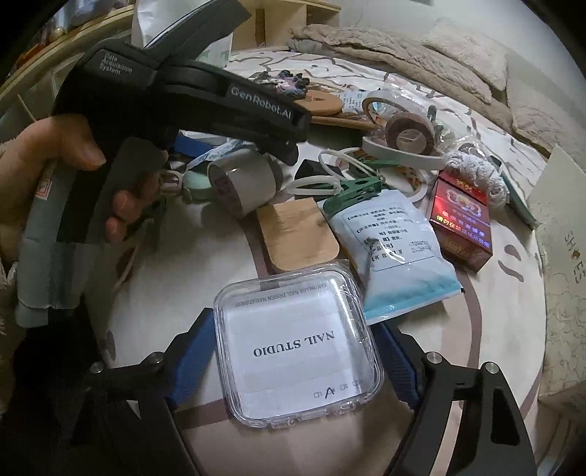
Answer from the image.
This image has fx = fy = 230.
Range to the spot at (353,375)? About 0.089 m.
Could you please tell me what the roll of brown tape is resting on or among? Among the clutter on the patterned surface
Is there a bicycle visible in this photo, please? No, there is no bicycle visible in this photo.
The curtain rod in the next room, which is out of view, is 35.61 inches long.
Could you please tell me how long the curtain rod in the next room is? The curtain rod in the next room is 35.61 inches long.
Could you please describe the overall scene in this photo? A cluttered surface with a black-patterned white covering holds many small items, including packets, boxes, rolls of tape and coiled cables. A hand grips a black handheld device on the left, and dark gripper jaws reach in from the bottom edge around a clear-edged case. Folded, light-coloured fabric or cushions are visible in the background.
